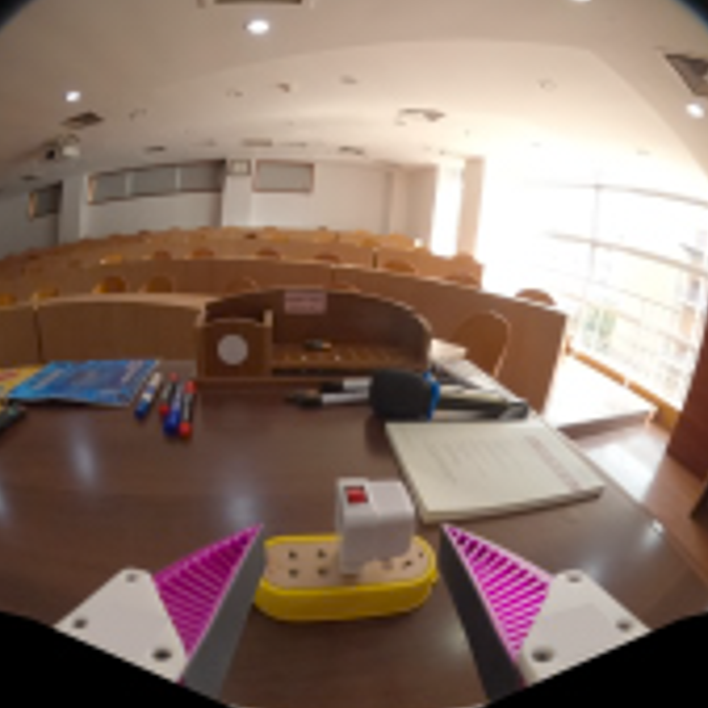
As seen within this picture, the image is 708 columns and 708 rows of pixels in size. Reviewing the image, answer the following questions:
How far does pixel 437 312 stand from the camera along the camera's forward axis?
2.630 m

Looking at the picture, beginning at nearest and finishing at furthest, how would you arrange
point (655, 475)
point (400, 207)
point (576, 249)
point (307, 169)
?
point (655, 475), point (576, 249), point (307, 169), point (400, 207)

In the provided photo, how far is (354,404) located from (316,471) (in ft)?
0.596

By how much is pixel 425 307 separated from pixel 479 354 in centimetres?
70.2

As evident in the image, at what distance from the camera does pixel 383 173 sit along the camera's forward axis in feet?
22.364

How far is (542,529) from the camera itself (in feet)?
1.022

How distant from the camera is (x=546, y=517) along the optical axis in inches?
13.00

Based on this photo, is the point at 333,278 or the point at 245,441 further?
the point at 333,278

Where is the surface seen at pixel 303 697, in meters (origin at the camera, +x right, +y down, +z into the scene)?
(-0.033, 0.211, 0.148)

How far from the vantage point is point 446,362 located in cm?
75.3

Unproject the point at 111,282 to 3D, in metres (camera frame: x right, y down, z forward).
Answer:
(-2.321, -0.750, 2.907)

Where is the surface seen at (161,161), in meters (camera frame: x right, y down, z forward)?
(-3.656, -3.818, 5.575)

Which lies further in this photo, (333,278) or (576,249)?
(576,249)

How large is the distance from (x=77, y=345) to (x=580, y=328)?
544.2 centimetres

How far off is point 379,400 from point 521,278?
5588mm

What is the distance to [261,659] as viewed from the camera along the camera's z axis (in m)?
0.173

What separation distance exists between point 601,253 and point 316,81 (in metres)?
3.779

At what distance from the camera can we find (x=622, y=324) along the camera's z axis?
3514 millimetres

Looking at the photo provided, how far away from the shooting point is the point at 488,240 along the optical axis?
5255 mm

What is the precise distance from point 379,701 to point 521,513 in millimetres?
257

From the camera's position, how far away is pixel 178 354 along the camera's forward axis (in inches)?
78.72

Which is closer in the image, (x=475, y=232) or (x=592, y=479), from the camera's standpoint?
(x=592, y=479)

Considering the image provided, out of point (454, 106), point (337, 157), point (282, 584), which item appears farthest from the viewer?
point (337, 157)
